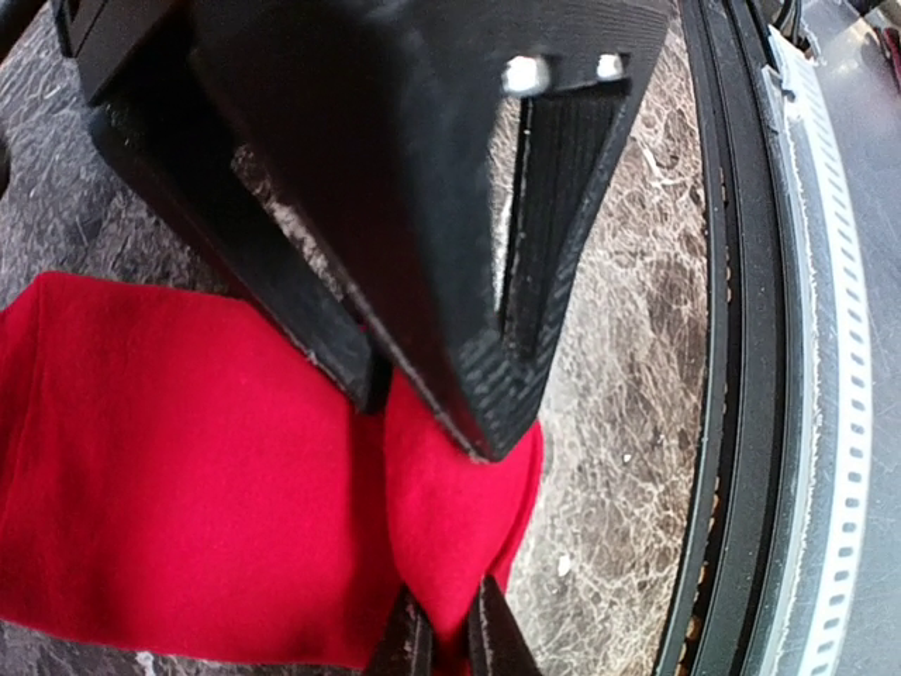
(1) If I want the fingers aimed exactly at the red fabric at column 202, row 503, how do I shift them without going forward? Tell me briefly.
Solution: About 2.0 inches left and 0.7 inches up.
